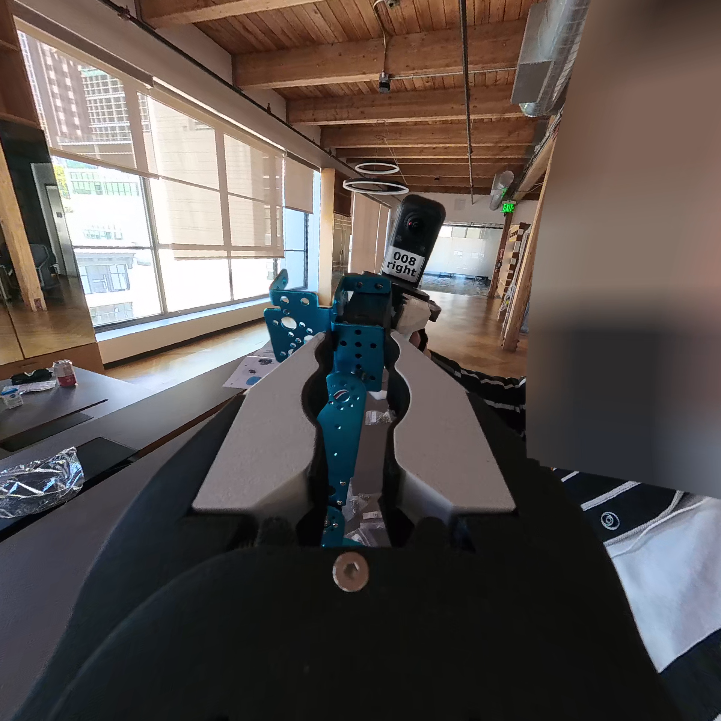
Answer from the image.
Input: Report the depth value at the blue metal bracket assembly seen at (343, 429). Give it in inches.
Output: 6.1 inches
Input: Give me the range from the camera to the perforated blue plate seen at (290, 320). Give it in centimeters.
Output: 16.1 centimeters
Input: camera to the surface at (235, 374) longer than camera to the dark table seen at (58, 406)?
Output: Nope
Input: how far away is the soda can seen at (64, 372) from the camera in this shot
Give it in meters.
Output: 1.439 meters
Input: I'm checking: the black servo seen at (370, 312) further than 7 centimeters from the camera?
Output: Yep
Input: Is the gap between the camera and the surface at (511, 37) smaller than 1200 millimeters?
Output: Nope
